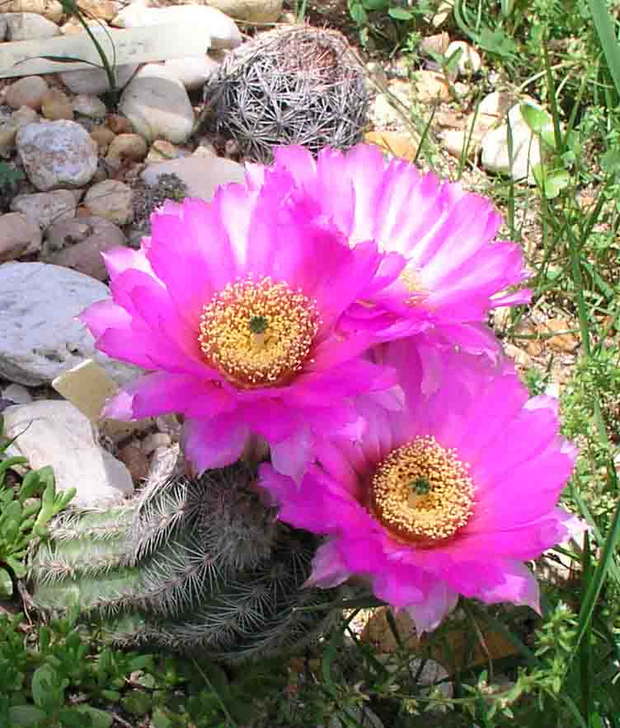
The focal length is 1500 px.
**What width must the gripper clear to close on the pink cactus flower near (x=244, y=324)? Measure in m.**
approx. 0.07 m

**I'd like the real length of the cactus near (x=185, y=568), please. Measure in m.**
approx. 0.08 m

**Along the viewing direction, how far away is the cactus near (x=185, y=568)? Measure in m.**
approx. 0.41 m

